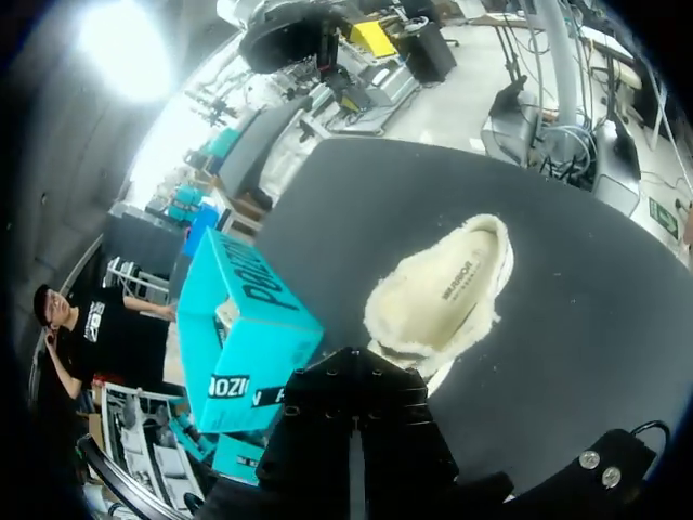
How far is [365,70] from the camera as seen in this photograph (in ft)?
4.29

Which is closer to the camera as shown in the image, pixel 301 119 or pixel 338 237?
pixel 338 237

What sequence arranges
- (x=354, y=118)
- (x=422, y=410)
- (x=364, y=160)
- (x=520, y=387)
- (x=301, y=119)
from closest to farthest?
(x=422, y=410), (x=520, y=387), (x=364, y=160), (x=301, y=119), (x=354, y=118)

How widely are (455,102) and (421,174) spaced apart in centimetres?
152.8

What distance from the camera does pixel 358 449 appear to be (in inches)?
9.89

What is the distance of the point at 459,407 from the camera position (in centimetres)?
20.5

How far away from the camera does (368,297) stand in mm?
333

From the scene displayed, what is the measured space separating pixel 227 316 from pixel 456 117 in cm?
166.0

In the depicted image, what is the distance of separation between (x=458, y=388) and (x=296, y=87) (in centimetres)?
379.0

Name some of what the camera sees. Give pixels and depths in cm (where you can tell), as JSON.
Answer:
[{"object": "shoe", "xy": [439, 299]}, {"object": "shoebox", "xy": [237, 324], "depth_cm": 24.3}]

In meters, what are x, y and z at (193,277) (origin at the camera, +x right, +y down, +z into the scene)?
(-0.441, 0.033, 0.527)

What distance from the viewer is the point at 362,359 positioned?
9.3cm

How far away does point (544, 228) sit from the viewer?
0.21 metres

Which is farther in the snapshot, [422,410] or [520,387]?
[520,387]

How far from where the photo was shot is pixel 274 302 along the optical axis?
1.097 ft

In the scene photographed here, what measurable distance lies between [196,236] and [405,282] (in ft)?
4.56

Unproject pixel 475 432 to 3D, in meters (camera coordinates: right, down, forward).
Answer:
(0.142, 0.191, 0.181)

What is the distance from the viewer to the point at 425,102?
4.659ft
